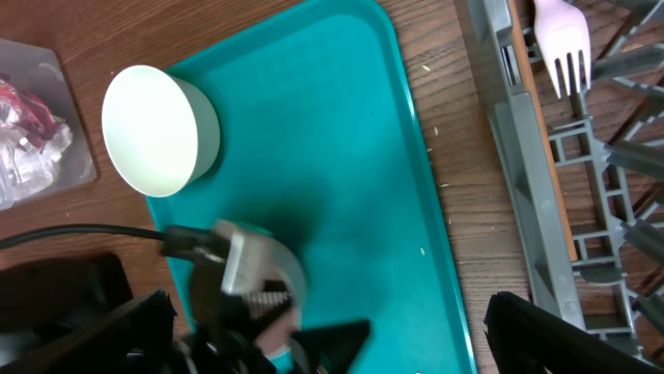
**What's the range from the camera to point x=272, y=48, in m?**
0.30 metres

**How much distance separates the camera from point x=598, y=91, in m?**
0.22 metres

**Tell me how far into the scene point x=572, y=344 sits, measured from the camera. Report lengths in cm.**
6 centimetres

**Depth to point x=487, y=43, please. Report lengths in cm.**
17 centimetres

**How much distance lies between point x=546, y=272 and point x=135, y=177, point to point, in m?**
0.35 metres

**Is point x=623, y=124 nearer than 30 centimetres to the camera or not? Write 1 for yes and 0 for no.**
1

